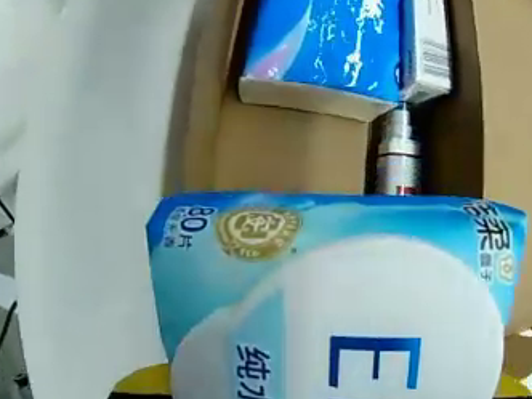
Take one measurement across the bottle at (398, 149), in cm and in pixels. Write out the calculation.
Real size ≈ 2.8 cm
Endpoints: (378, 149), (419, 149)
Size in the image = 419 - 378 = 41 px
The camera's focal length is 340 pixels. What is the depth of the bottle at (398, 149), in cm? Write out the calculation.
Depth = focal length × real size / size in the image = 340 × 2.8 / 41 = 23.2 cm
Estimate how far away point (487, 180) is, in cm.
16.8
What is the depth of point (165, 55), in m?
0.22
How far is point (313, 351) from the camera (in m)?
0.06
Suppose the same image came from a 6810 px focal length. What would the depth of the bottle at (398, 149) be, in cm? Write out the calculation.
Depth = focal length × real size / size in the image = 6810 × 2.8 / 41 = 465.1 cm
